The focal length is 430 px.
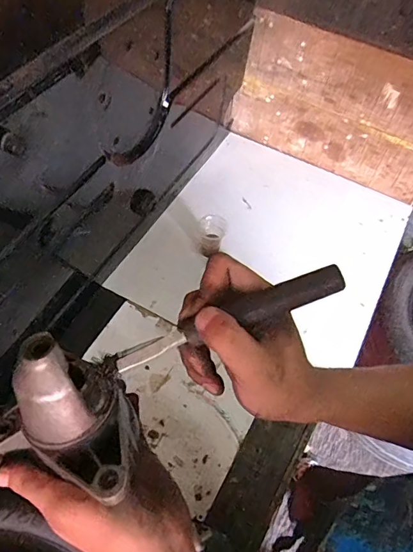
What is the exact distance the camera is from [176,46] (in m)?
1.10

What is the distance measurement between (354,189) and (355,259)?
7.63 inches

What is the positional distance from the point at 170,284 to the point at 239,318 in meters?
0.73

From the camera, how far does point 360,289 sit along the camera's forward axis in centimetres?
102.9

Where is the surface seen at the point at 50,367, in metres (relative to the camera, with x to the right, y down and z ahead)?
(-0.091, 0.053, 0.252)

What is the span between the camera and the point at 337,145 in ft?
3.74

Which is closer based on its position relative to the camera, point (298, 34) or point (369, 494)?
point (369, 494)

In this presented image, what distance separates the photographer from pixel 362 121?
105.8 centimetres

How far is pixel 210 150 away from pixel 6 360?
691 millimetres

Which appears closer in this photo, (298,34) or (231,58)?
(298,34)

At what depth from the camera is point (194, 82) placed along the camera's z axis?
3.830ft

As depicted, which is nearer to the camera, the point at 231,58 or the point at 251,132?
the point at 231,58

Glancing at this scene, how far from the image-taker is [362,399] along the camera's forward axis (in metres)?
0.34

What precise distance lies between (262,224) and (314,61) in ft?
1.31

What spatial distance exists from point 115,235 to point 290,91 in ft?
1.91

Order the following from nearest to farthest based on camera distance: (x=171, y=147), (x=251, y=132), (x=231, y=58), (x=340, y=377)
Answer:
(x=340, y=377) < (x=171, y=147) < (x=231, y=58) < (x=251, y=132)

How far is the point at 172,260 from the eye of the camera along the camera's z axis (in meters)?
1.02

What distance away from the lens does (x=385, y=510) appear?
1.169 feet

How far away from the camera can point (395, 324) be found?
1.14 m

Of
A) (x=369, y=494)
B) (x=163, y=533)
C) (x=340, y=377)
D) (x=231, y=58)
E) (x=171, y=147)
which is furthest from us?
(x=231, y=58)

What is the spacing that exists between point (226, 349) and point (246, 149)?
1057 millimetres

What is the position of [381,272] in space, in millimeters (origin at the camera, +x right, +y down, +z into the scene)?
(437, -9, 1080)

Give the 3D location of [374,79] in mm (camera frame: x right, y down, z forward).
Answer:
(378, -443, 974)
